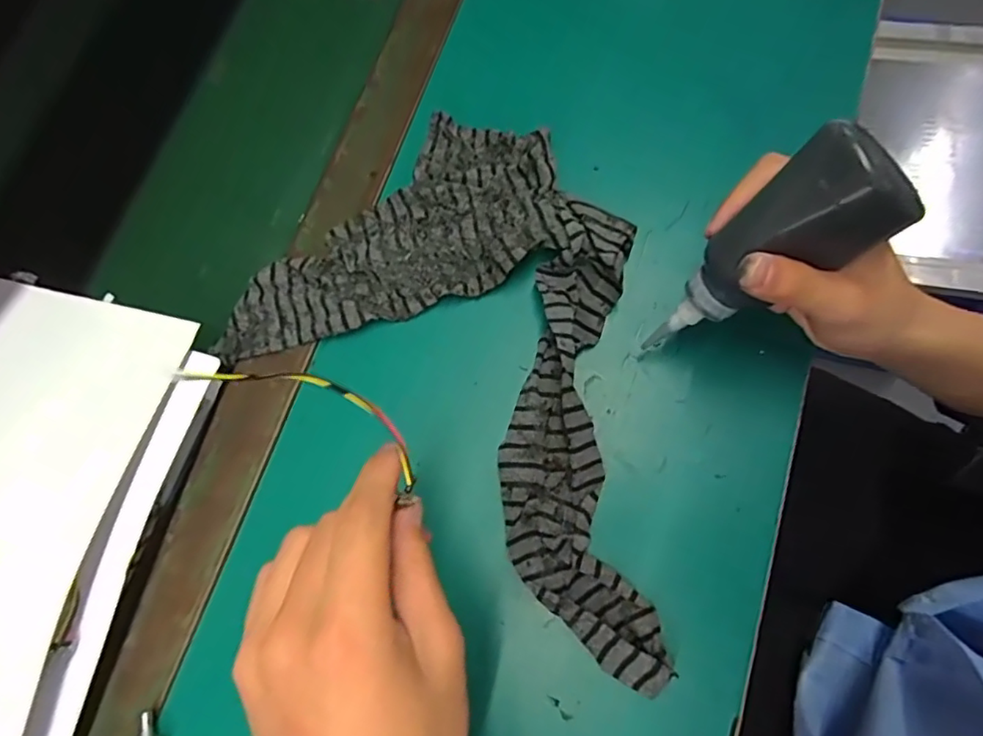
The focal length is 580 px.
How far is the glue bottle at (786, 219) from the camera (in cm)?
29.3
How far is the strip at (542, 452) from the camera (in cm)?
36.4
